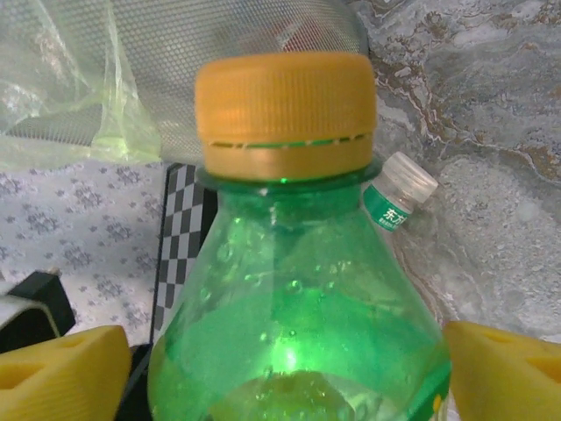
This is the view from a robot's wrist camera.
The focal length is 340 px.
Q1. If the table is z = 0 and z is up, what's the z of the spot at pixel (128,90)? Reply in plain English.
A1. The spot at pixel (128,90) is 20.1 cm above the table.

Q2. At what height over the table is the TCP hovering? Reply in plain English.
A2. To bring its tips level with the table, the hand must descend 18.2 cm.

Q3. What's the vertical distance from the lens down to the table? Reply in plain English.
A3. The camera is 24.6 cm above the table.

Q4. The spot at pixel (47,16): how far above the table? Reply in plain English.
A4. Relative to the table, the height of the spot at pixel (47,16) is 24.9 cm.

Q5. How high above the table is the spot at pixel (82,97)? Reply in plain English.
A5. The spot at pixel (82,97) is 22.4 cm above the table.

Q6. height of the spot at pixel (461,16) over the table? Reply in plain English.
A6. Measured up from the table, the spot at pixel (461,16) is at 0.0 cm.

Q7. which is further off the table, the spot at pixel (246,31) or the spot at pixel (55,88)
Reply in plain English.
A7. Of the spot at pixel (246,31) and the spot at pixel (55,88), the spot at pixel (55,88) is higher.

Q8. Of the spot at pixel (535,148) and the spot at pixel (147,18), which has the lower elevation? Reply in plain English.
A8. The one that's lower is the spot at pixel (535,148).

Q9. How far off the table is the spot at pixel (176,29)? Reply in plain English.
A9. The spot at pixel (176,29) is 18.3 cm above the table.

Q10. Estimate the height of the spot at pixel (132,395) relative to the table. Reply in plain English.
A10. Relative to the table, the height of the spot at pixel (132,395) is 20.1 cm.

